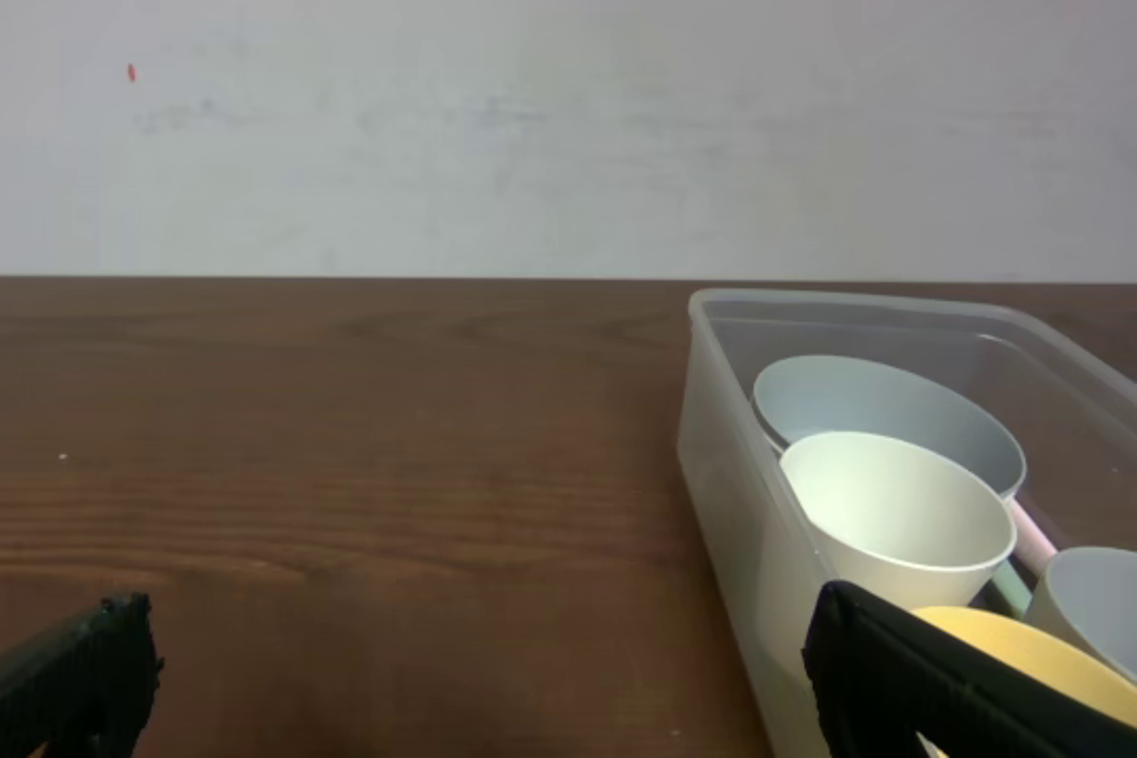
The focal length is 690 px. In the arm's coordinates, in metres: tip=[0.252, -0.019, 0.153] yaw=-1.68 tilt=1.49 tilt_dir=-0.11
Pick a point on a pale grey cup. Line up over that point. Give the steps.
Pale grey cup: pixel (1083, 609)
Where the gripper would land: below the image
Offset right in the image ≈ 0.197 m
Offset up in the image ≈ 0.081 m
Image right, in the arm's axes = (cos(yaw), sin(yaw)) = (cos(-1.68), sin(-1.68)) = (-0.109, -0.994)
Image up, in the arm's axes = (-sin(yaw), cos(yaw)) = (0.994, -0.109)
Move = offset right · image right + offset up · image up = 0.197 · (-0.109, -0.994) + 0.081 · (0.994, -0.109) = (0.059, -0.205) m
Target = tip + move = (0.252, -0.019) + (0.059, -0.205) = (0.311, -0.224) m
Length of the move = √(0.059² + (-0.205)²) = 0.213 m
Already lined up (within 0.02 m)? 0.213 ≥ 0.02, so no
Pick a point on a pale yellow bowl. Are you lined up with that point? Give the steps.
Pale yellow bowl: pixel (1032, 651)
Where the gripper would land: below the image
Offset right in the image ≈ 0.167 m
Offset up in the image ≈ 0.063 m
Image right, in the arm's axes = (cos(yaw), sin(yaw)) = (cos(-1.68), sin(-1.68)) = (-0.109, -0.994)
Image up, in the arm's axes = (-sin(yaw), cos(yaw)) = (0.994, -0.109)
Move = offset right · image right + offset up · image up = 0.167 · (-0.109, -0.994) + 0.063 · (0.994, -0.109) = (0.044, -0.173) m
Target = tip + move = (0.252, -0.019) + (0.044, -0.173) = (0.296, -0.192) m
Length of the move = √(0.044² + (-0.173)²) = 0.179 m
Lined up (within 0.02 m)? 0.179 ≥ 0.02, so no
